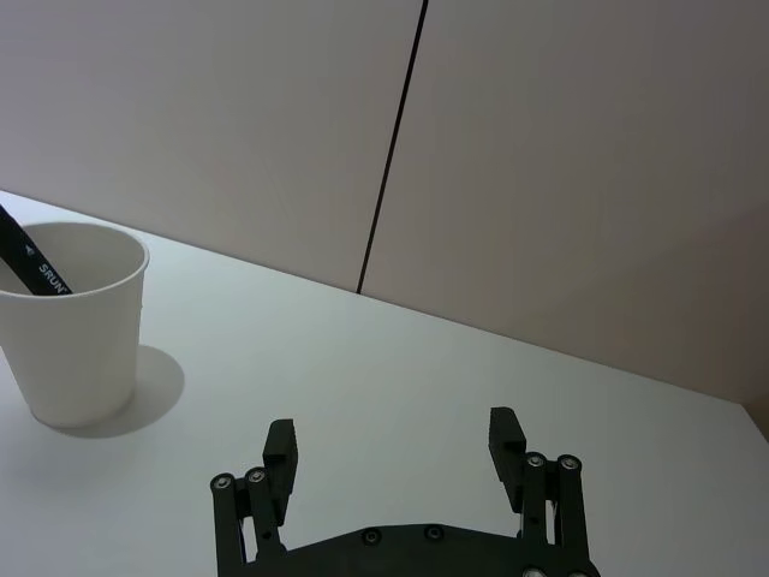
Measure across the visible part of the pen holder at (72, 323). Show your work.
Actual size: about 13.2 cm
Edge pixels: (56, 426), (79, 222)
Size in the image = sqrt((79 - 56)^2 + (426 - 222)^2) = 205 px
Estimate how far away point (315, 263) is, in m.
0.511
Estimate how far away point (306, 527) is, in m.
0.295
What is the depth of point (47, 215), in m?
0.514
